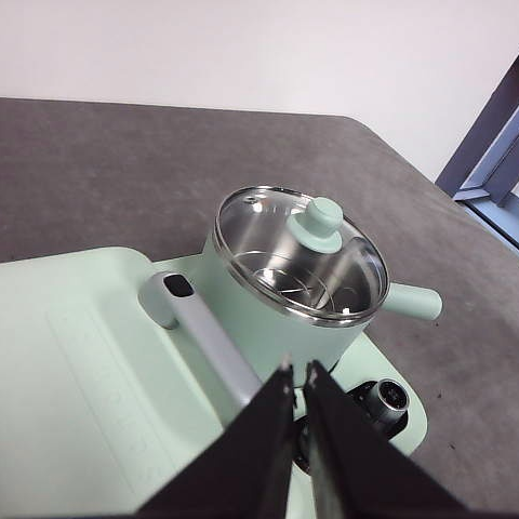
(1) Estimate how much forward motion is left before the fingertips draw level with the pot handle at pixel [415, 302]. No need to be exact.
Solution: 322 millimeters
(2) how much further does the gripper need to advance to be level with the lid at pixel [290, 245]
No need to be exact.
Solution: 272 millimeters
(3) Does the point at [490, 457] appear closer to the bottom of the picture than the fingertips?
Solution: yes
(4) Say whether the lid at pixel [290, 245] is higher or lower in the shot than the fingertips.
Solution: higher
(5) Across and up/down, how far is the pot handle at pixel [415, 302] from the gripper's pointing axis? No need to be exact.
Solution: right 110 millimeters and down 132 millimeters
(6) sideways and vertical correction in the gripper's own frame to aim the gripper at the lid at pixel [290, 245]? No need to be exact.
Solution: left 9 millimeters and down 58 millimeters
